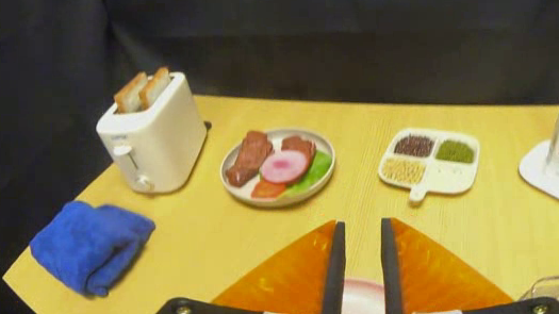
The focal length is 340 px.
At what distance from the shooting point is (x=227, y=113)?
2.335ft

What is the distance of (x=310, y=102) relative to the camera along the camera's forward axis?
2.254ft

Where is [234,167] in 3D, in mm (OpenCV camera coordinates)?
(-69, 21, 525)

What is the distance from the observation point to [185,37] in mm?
689

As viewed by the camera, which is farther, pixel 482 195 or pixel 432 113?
pixel 432 113

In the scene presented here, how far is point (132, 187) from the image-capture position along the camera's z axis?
53.7 cm

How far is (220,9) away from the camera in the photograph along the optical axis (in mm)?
610

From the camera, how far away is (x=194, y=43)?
690 millimetres

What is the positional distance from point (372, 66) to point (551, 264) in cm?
47.8

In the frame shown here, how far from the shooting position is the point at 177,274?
40.8 cm

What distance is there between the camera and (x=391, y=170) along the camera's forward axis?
472 mm

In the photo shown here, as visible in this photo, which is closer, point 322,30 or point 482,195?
point 482,195

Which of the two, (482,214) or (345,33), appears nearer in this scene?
(482,214)

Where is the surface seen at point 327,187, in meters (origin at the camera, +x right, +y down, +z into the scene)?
(0.066, 0.052, 0.491)

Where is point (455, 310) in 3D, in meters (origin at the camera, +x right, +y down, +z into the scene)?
(0.043, 0.053, 0.078)

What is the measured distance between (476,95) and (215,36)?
534 mm

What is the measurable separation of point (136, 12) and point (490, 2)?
0.747 metres

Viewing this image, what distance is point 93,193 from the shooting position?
56.6 centimetres

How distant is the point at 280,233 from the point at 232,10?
468 mm

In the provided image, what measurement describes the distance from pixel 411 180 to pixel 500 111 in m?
0.258

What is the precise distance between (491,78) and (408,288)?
1.868 feet
